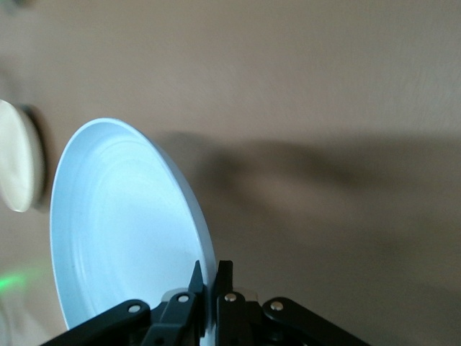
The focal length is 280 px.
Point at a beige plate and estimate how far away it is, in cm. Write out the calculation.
Location: (15, 155)
Edges: (24, 104), (24, 211)
Apparent size = 211 − 104 = 107 px
Physical size ≈ 19.0 cm
Depth = focal length × physical size ÷ apparent size = 280 × 19.0 ÷ 107 = 49.7 cm
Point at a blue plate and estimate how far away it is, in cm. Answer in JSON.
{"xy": [122, 231], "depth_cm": 21.3}
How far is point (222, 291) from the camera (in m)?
0.125
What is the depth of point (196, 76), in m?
0.250
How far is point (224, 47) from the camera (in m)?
0.227
